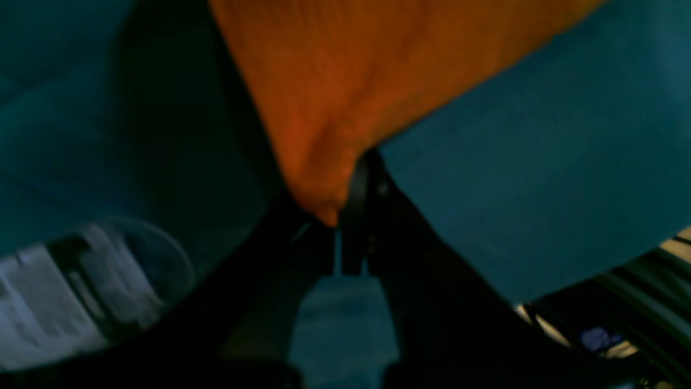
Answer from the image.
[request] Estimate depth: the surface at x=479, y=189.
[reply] 12.3 centimetres
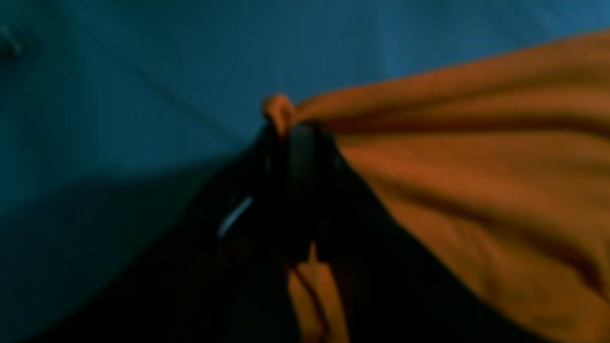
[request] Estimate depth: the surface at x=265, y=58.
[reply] 14.5 centimetres
